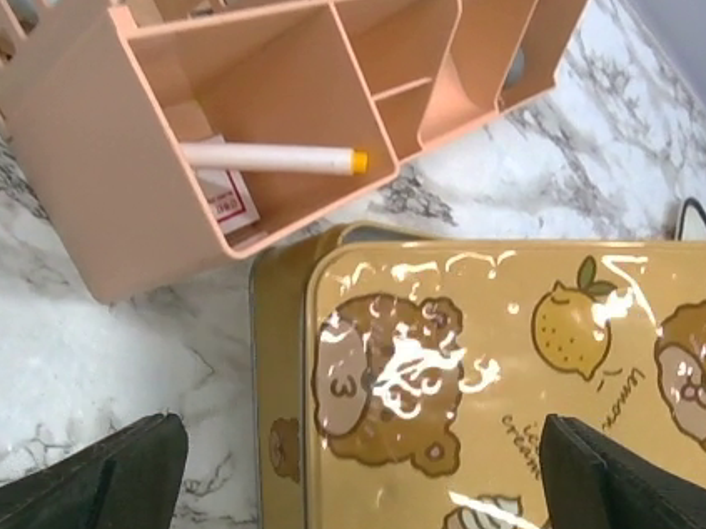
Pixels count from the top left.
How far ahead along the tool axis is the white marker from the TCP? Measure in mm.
Something like 115 mm.
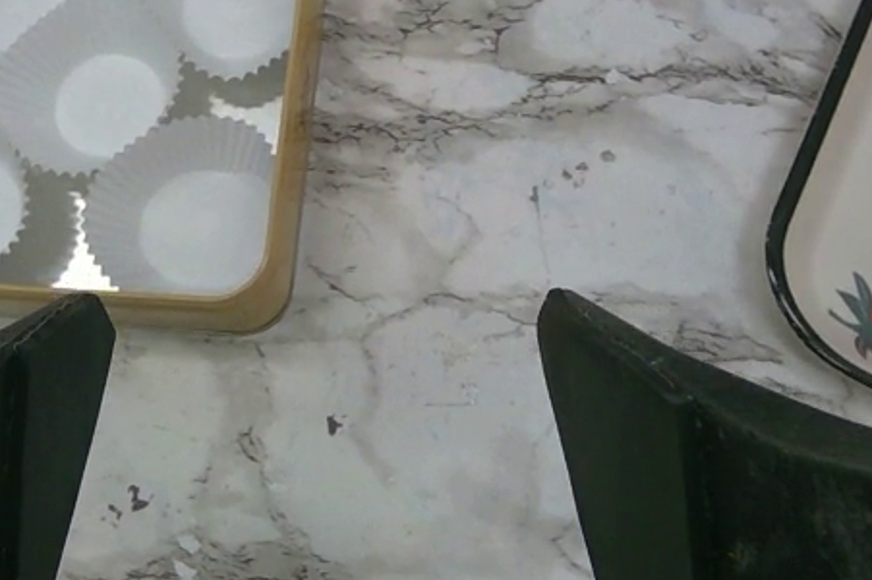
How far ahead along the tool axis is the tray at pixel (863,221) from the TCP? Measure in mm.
Something like 106 mm.
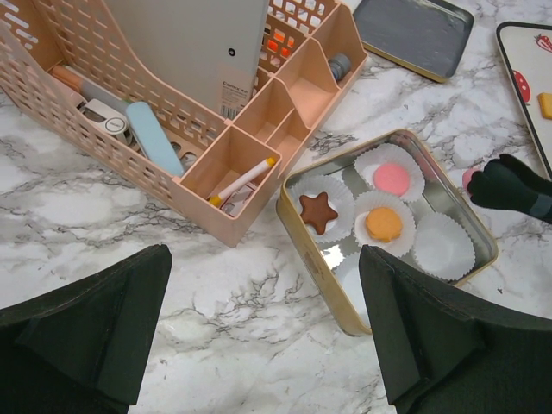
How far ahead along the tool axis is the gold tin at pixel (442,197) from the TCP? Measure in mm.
Something like 185 mm.
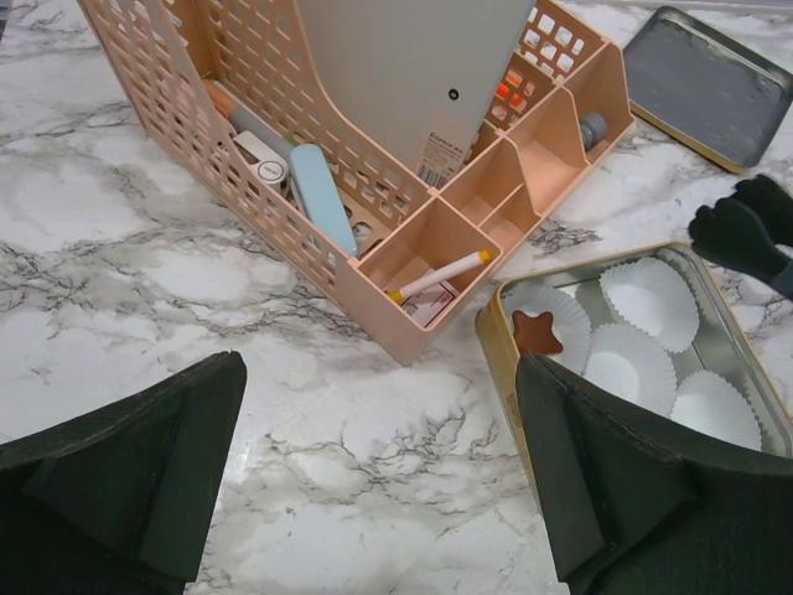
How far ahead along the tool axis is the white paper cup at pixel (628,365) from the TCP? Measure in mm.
Something like 135 mm.
